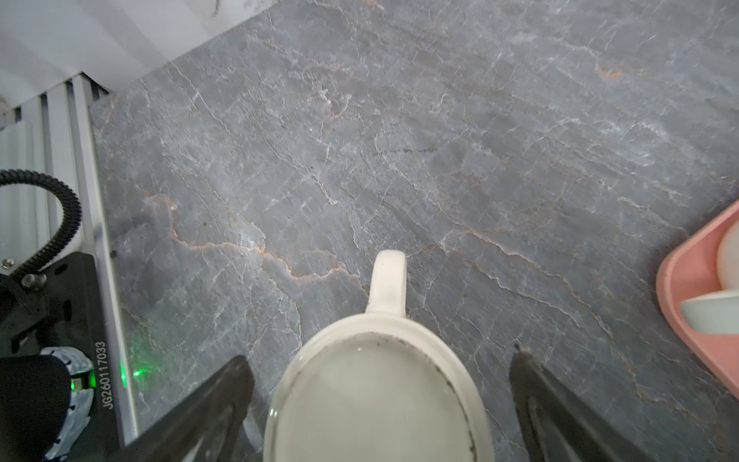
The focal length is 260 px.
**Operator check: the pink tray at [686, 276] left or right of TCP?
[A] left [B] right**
[B]

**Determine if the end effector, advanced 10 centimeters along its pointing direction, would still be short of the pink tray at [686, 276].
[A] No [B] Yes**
[A]

